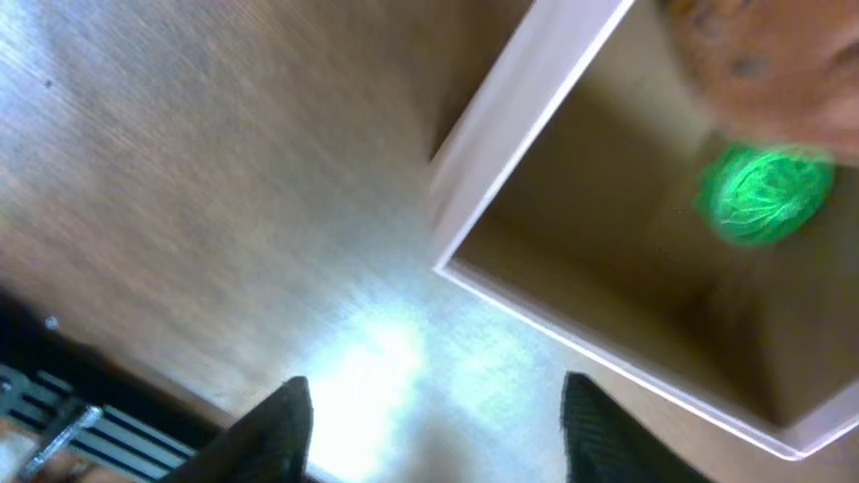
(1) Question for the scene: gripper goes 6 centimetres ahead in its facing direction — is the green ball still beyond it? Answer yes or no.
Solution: Yes
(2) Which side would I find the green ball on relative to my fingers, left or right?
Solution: right
